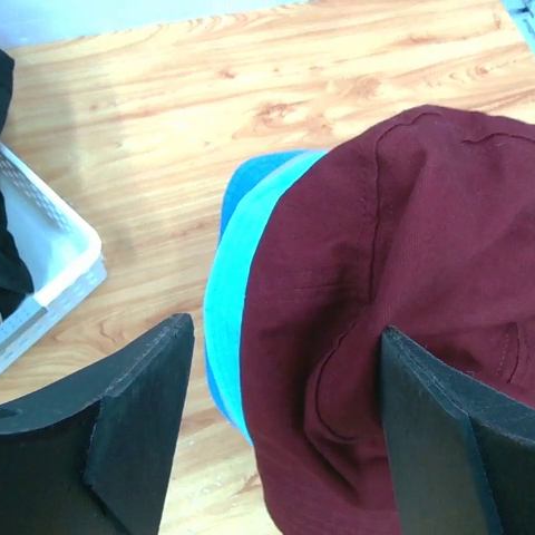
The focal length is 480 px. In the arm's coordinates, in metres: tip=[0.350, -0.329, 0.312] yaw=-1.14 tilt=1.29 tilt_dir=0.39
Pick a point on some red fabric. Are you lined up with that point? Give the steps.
Red fabric: at (445, 234)
Spot straight below the gripper: (282, 332)
Gap right in the image ≈ 0.037 m
Gap up in the image ≈ 0.017 m
Image right, in the arm's axes = (cos(yaw), sin(yaw)) = (cos(-1.14), sin(-1.14)) = (0.418, -0.909)
Image up, in the arm's axes = (-sin(yaw), cos(yaw)) = (0.909, 0.418)
Move = gap right × image right + gap up × image up = 0.037 × (0.418, -0.909) + 0.017 × (0.909, 0.418) = (0.031, -0.027) m
New position = tip + move = (0.350, -0.329) + (0.031, -0.027) = (0.381, -0.356) m
Distance to move = √(0.031² + (-0.027)²) = 0.041 m
Lined up (within 0.02 m)? 0.041 ≥ 0.02, so no
